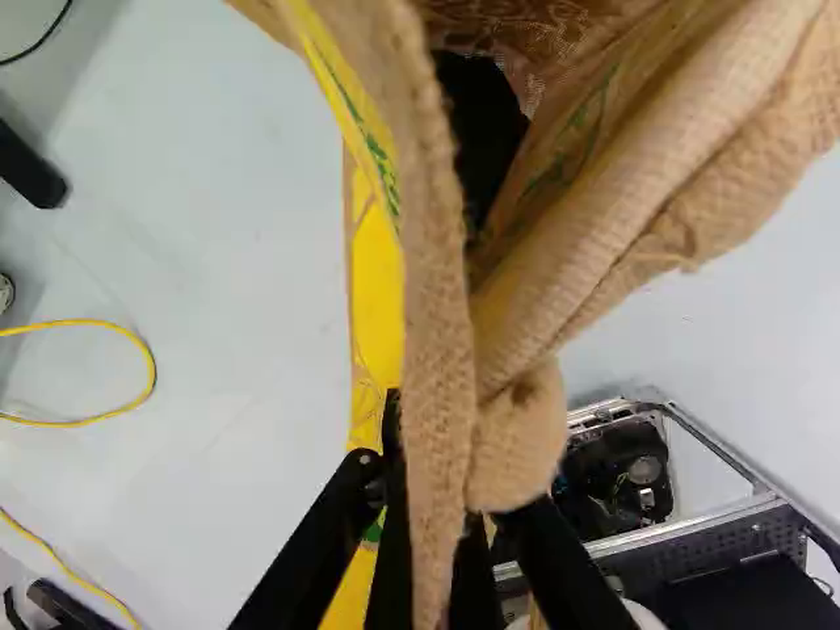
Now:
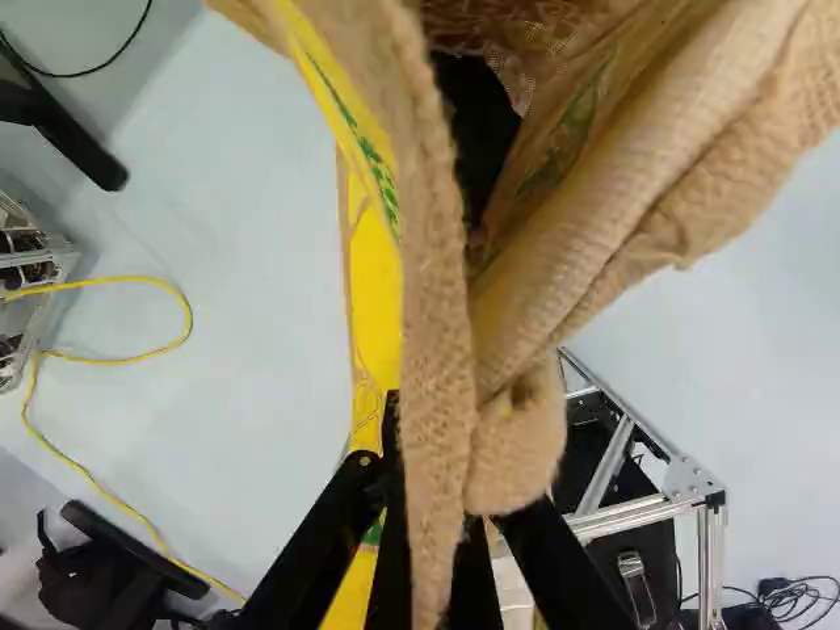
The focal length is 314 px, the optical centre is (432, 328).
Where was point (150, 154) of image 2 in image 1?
[93, 157]
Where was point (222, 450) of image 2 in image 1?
[204, 531]
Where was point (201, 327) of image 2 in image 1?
[167, 378]
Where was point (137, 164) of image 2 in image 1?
[79, 173]
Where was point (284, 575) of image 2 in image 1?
on the gripper
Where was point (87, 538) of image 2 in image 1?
[57, 622]
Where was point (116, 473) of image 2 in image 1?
[85, 552]
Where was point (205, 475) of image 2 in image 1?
[186, 559]
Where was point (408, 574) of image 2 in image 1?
on the gripper
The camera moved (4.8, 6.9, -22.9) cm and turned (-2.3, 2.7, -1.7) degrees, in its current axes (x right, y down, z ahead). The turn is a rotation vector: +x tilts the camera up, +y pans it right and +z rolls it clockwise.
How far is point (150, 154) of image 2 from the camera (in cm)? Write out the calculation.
Match in image 1: (93, 157)
Lens distortion: too large to triangulate
Depth by eye ≈ 71.9 cm
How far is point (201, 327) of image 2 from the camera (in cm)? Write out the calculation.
Match in image 1: (167, 378)
Lens distortion: small
Corrected for the turn = (167, 378) rotated by (2.3, -2.7, 1.7) degrees = (141, 359)
Shift in x = 141 - 201 = -60 px
Pixels from centre = 141 - 432 = -291 px
Depth = (focal length · move right - pixels from centre · move ahead) / shift = (314 · 4.8 - (-291) · (-22.9)) / (-60) = (1507.2 - 6663.9) / (-60) = -5156.7 / (-60) = 85.9 cm
